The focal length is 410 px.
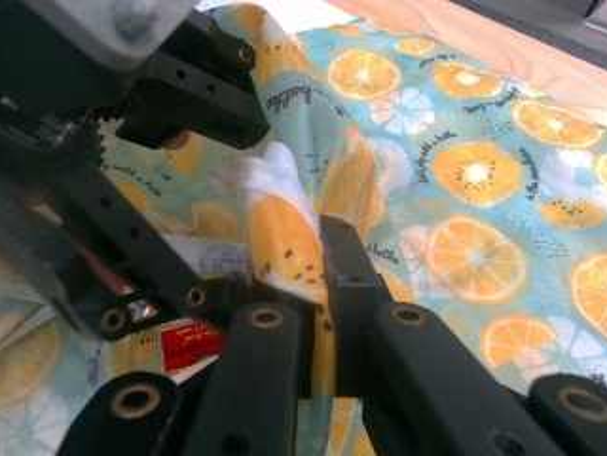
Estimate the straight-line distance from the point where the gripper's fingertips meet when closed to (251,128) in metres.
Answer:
0.052

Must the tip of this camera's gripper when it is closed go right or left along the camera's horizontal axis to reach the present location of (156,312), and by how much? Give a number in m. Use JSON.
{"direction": "left", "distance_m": 0.044}

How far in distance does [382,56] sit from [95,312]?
10.64 inches

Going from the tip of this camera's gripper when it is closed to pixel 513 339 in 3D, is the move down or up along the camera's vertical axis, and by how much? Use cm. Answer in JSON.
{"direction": "down", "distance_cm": 4.5}

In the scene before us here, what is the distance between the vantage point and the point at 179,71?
0.118 metres

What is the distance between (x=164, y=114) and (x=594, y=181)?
0.228 metres

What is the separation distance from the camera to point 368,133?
265 mm

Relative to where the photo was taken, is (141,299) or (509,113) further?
(509,113)

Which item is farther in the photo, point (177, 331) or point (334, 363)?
point (177, 331)

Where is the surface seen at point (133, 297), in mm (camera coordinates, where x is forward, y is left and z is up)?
(110, 47, -19)

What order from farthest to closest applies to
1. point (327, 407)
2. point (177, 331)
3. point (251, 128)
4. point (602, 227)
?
point (602, 227)
point (177, 331)
point (251, 128)
point (327, 407)

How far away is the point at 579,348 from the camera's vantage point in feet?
0.653

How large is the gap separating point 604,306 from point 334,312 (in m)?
0.190

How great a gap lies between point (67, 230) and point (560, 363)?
0.210 meters

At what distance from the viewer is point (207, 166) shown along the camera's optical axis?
0.717ft

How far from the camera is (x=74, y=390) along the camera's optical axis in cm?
18.6

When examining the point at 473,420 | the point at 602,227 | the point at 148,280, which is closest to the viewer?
the point at 473,420

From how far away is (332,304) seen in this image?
0.081 metres

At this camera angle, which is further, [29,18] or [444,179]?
[444,179]

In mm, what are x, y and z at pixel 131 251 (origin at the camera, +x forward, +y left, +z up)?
(105, 45, -6)

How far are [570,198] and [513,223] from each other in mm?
34

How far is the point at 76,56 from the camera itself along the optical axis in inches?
2.87

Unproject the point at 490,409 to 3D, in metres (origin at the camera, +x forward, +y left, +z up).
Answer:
(0.054, -0.024, -0.023)

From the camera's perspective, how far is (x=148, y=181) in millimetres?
214

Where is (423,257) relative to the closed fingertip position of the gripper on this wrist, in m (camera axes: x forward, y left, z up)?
(0.111, -0.063, -0.007)

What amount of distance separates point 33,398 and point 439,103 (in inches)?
11.12

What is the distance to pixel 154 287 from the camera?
0.112 meters
